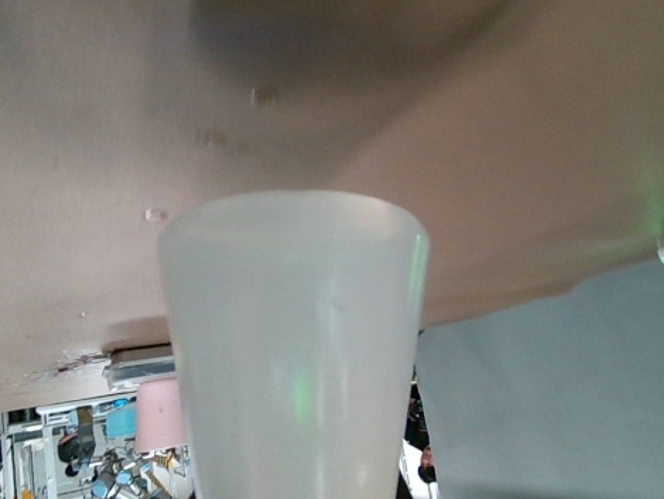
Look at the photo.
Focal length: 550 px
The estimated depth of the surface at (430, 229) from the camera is 34 cm.
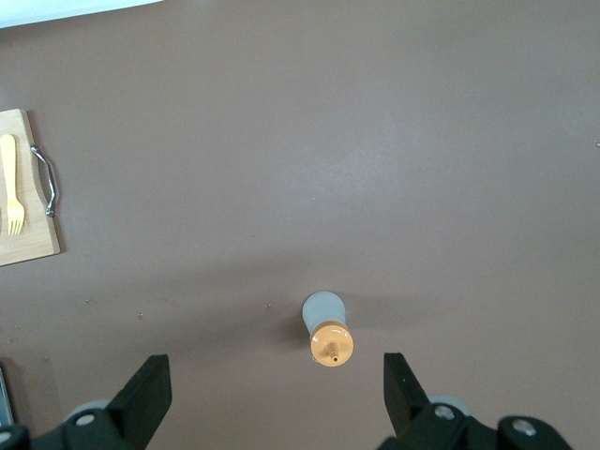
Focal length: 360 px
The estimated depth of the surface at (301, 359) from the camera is 61 cm.
